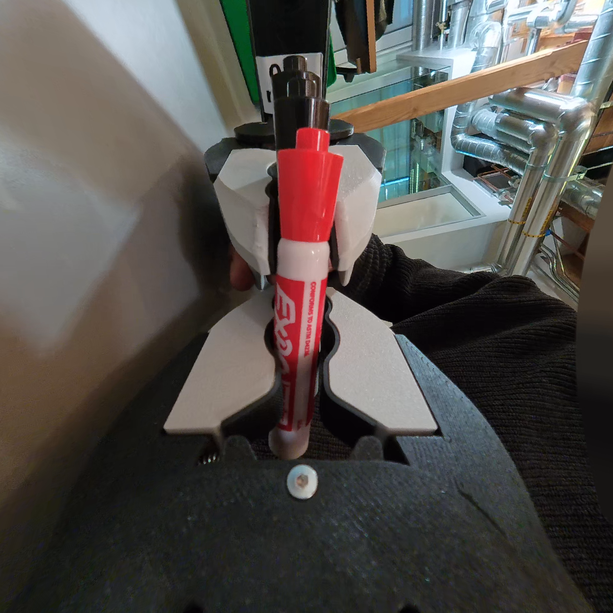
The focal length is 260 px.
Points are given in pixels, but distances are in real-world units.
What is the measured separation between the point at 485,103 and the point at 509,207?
1285 mm

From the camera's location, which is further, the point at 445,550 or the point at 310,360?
the point at 310,360

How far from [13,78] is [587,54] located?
3.241 m

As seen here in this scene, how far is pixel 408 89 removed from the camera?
447.0cm

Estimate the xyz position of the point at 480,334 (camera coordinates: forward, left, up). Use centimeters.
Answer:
(31.0, -21.1, -3.4)

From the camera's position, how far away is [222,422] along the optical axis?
0.212 feet

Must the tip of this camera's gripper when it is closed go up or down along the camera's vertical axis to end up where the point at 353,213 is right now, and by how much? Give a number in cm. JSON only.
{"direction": "up", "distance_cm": 2.2}

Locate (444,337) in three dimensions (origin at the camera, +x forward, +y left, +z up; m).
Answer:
(0.316, -0.169, -0.038)

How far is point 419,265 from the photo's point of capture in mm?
387

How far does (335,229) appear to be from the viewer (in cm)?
8.3

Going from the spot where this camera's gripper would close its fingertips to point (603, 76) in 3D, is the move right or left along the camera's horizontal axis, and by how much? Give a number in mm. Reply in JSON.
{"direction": "right", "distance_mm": 2103}

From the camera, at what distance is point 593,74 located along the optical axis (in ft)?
6.066

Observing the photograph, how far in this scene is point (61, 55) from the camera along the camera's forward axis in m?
0.086

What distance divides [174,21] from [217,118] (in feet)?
0.178

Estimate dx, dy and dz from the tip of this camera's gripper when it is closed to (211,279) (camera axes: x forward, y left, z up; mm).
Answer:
(9, 55, 7)

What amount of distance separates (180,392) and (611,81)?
10.837 ft

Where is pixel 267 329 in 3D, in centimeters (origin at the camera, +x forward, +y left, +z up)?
(9.7, 1.5, -0.9)

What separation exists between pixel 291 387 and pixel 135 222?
9.1 centimetres

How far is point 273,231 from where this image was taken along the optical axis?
87mm

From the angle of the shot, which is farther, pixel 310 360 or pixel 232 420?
pixel 310 360

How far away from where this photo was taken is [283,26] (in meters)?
0.140

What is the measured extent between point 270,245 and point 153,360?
0.218 feet

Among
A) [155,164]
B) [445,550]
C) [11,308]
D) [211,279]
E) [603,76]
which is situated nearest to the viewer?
[445,550]

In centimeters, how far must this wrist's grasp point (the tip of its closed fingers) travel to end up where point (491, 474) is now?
10.8

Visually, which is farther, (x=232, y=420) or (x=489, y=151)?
(x=489, y=151)

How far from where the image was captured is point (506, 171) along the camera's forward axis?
3310mm

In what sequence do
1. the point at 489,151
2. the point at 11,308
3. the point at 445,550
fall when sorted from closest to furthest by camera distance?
1. the point at 445,550
2. the point at 11,308
3. the point at 489,151
